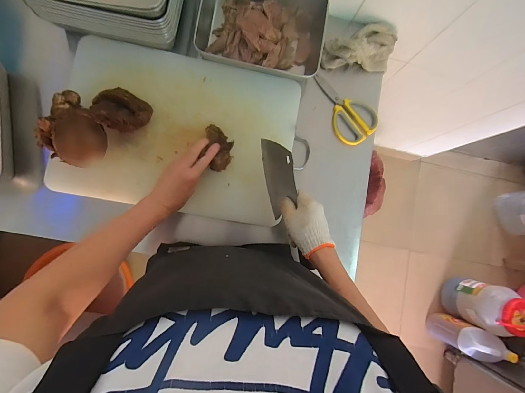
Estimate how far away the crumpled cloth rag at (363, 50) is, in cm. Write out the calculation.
Opposite edges: (323, 47), (394, 47)
True size ≈ 15.7 cm
Apparent size = 394 − 323 = 71 px
Focal length ≈ 260 px
Distance = focal length × true size / apparent size = 260 × 15.7 / 71 = 57.5 cm
